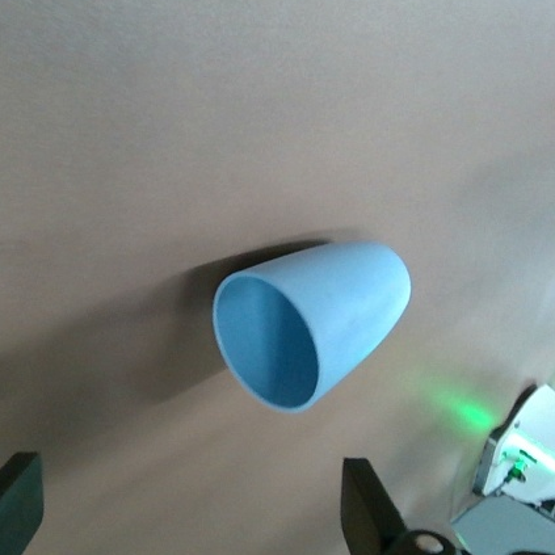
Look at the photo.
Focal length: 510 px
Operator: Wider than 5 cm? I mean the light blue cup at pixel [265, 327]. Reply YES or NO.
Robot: YES
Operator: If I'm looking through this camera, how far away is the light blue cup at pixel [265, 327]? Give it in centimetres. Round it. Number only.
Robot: 30
